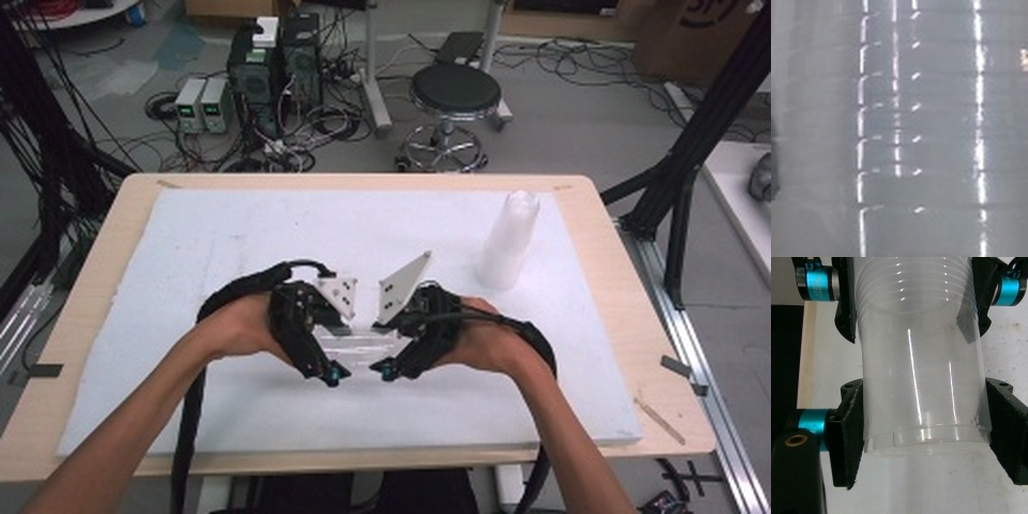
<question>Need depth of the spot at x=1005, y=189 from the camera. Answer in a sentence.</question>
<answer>It's roughly 72 millimeters from the lens.</answer>
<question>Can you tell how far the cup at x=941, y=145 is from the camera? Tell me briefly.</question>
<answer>Looks like 70 millimeters.</answer>
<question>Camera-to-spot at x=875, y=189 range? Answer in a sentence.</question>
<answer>The spot at x=875, y=189 sits about 70 millimeters away.</answer>
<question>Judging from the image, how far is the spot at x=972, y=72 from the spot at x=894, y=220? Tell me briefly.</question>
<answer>Estimated: 24 millimeters.</answer>
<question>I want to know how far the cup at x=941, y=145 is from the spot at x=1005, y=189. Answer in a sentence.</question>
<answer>I'd say 11 millimeters.</answer>
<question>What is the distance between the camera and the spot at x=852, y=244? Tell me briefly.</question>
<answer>70 millimeters, roughly.</answer>
